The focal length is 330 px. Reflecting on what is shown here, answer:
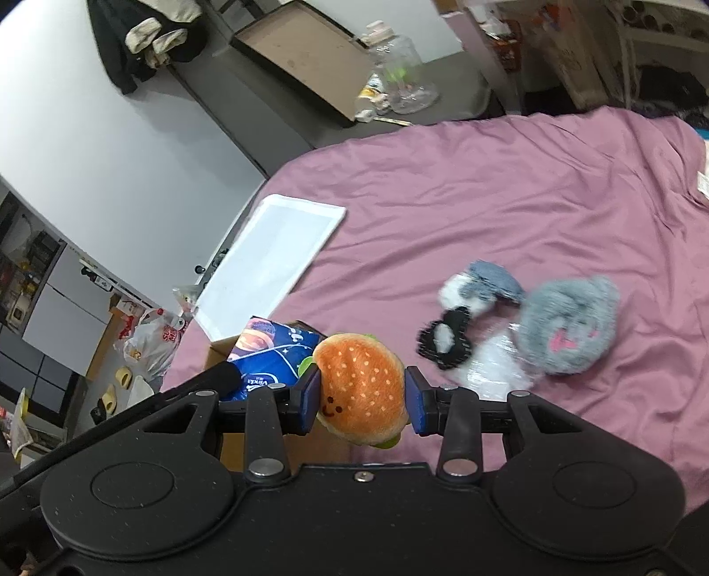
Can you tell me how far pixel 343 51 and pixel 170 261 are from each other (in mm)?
1187

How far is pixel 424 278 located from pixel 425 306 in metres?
0.037

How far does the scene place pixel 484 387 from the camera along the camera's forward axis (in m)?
0.253

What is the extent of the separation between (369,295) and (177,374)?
0.414 m

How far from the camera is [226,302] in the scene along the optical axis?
562mm

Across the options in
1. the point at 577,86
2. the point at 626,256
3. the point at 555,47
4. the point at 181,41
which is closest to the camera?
the point at 626,256

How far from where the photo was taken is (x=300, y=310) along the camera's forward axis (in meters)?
0.446

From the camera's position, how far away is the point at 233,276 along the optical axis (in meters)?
0.596

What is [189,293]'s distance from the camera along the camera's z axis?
135.2 centimetres

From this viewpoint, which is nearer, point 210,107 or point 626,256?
point 626,256

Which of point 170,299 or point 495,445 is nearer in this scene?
point 495,445

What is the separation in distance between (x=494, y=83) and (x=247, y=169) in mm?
1457

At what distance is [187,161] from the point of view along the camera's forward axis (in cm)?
137.2

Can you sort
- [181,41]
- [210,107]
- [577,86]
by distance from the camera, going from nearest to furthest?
[577,86] → [181,41] → [210,107]

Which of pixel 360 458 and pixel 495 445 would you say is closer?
pixel 495 445

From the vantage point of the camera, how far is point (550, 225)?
0.320m

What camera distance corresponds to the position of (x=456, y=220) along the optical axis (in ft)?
1.304

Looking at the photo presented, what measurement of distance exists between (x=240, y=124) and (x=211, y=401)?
5.610 feet

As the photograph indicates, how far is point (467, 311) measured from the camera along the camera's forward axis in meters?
0.280

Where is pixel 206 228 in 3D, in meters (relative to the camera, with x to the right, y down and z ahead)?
(-0.801, -0.321, 1.521)

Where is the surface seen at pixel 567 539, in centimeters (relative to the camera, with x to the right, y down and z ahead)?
(3.1, 3.8, 3.3)

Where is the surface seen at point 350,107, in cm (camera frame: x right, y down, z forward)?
(-3.7, -48.8, 77.7)

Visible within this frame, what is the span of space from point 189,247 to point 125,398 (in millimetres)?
997
